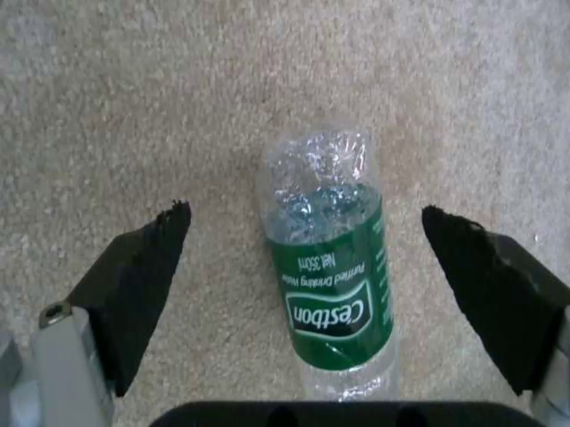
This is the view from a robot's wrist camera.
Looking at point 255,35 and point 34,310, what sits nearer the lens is point 34,310.
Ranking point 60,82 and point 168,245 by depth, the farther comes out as point 60,82.
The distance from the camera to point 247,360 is 7.4 in.
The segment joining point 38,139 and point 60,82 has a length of 0.8 in.
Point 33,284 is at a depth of 5.2 in.
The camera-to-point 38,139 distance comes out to 5.1 in.
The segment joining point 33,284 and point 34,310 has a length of 0.4 in.
